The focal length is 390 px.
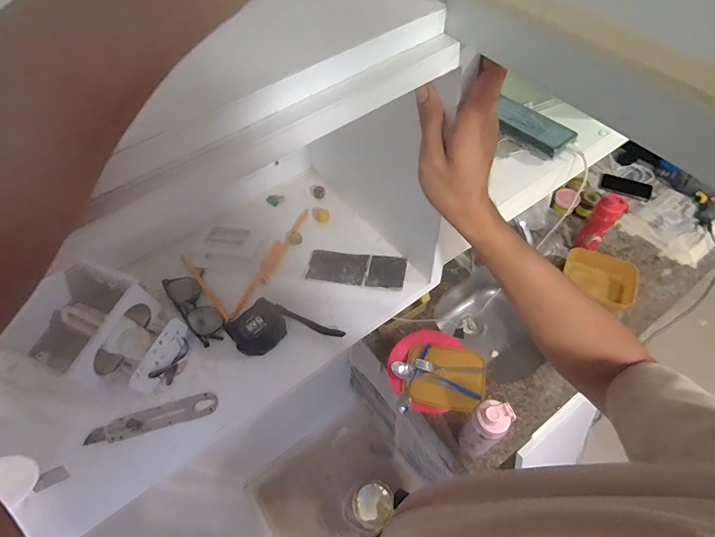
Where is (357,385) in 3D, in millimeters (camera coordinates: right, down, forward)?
(1, 528, 1739)

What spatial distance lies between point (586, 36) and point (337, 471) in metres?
2.039

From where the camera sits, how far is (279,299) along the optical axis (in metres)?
0.571

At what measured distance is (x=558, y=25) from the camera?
21.7 cm

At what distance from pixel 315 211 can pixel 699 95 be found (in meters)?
0.537

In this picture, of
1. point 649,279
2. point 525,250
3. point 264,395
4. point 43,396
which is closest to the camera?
point 525,250

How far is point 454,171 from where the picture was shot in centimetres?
33.6

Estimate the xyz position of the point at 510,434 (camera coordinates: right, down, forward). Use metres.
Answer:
(0.411, 0.446, 1.037)

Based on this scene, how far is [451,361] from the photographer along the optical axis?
3.423 feet

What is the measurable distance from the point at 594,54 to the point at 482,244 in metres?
0.199

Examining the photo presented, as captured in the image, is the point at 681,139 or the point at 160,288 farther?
the point at 160,288

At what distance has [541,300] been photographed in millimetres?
398

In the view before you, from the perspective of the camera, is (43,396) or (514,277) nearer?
(514,277)

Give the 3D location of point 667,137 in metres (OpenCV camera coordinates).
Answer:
(0.158, -0.067, 0.197)

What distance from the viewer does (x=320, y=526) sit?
5.656 feet

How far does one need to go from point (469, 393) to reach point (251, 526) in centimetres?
111.1

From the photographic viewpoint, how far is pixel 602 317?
0.403 metres

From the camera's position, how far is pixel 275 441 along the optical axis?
1775 mm

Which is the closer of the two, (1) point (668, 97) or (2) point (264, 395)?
(1) point (668, 97)

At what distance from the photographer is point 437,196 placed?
0.363 m

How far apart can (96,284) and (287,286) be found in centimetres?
26.4

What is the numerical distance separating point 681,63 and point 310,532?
2020 millimetres

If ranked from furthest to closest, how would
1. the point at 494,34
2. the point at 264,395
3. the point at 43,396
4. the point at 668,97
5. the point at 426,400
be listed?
the point at 264,395 > the point at 426,400 > the point at 43,396 > the point at 494,34 > the point at 668,97
